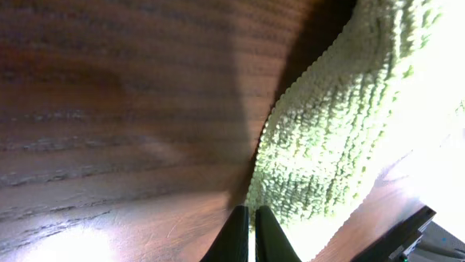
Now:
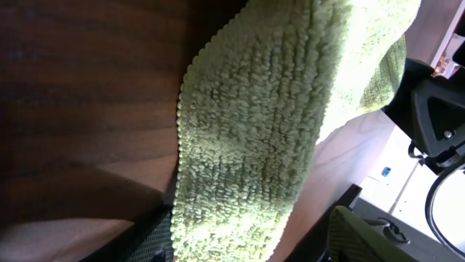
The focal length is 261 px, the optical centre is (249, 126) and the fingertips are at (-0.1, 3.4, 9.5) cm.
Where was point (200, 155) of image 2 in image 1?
[273, 170]
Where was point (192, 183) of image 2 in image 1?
[261, 195]
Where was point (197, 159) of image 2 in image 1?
[270, 174]
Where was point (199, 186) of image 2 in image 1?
[267, 199]
